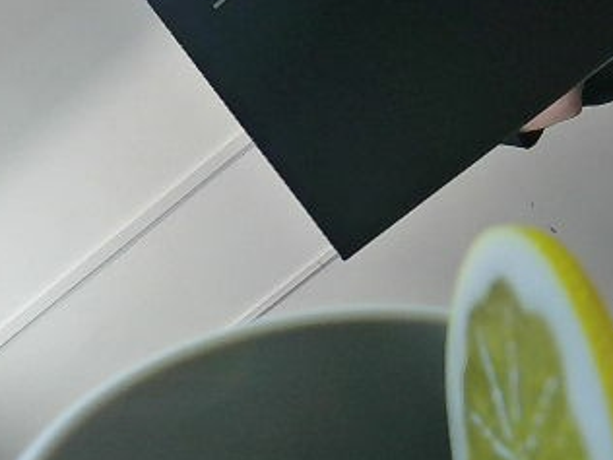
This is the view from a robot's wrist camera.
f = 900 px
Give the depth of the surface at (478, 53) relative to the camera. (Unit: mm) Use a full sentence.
The range from the camera to the surface at (478, 53) is 674 millimeters.
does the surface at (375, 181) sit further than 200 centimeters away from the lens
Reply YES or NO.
NO.
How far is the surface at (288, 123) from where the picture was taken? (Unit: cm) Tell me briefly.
The surface at (288, 123) is at a depth of 68.9 centimeters.
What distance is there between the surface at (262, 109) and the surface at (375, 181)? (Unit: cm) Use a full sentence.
The actual distance between the surface at (262, 109) and the surface at (375, 181) is close to 10.3 centimeters.
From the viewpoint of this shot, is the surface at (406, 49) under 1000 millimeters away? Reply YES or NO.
YES.
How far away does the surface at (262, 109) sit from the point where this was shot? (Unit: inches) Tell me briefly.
The surface at (262, 109) is at a depth of 27.3 inches.
